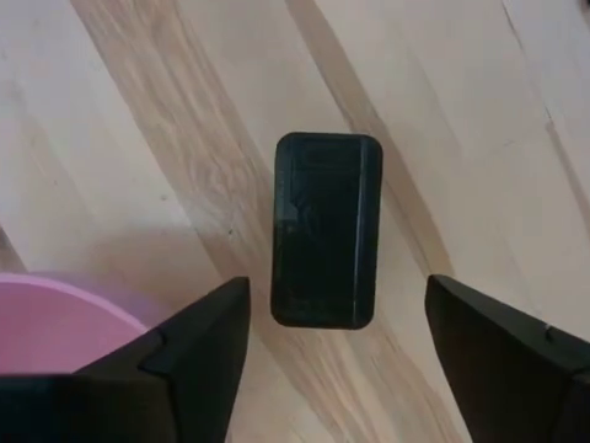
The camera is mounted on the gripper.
Which object, the point at (x=489, y=346) or the point at (x=178, y=95), has more distance to the camera?
The point at (x=178, y=95) is the farther one.
I'm wondering how far the point at (x=489, y=346) is from the point at (x=118, y=112).
approx 7.5 inches
Checking: how far is the point at (x=187, y=297) from my camera right now?
8.0 inches, roughly.
What is the distance between the camera and the point at (x=118, y=112)?
About 7.8 inches.
